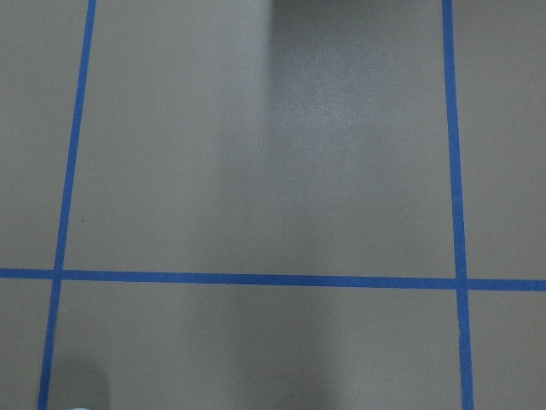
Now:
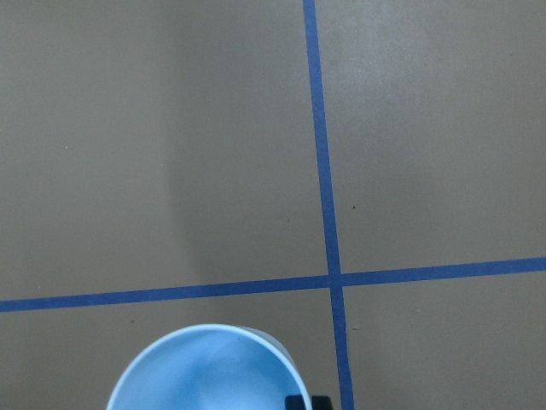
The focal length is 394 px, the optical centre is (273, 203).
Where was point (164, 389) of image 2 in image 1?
out of view
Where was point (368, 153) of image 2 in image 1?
[100, 179]
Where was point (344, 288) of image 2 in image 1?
[63, 281]
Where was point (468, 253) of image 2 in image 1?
[154, 263]
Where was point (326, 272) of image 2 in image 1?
[51, 267]
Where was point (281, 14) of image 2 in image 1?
[63, 67]
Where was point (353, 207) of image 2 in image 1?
[82, 218]
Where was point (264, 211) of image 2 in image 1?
[19, 214]
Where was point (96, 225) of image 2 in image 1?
out of view
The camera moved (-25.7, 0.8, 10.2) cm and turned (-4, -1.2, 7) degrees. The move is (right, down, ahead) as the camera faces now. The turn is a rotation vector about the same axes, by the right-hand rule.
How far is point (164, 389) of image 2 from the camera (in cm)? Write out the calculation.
Same point in image 1: out of view, so can't triangulate
Depth by eye ≈ 20.2 cm
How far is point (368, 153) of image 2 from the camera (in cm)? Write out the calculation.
Same point in image 1: (100, 179)
Lens distortion: small
Without the rotation = (100, 179) rotated by (4, 1.2, -7) degrees = (106, 172)
Shift in x = 106 - 368 = -262 px
Pixels from centre = 106 - 273 = -167 px
Depth = (focal length × move right - pixels from centre × move ahead) / shift = (394 × (-25.7) - (-167) × 10.2) / (-262) = (-10125.8 - (-1703.4)) / (-262) = -8422.4 / (-262) = 32.1 cm
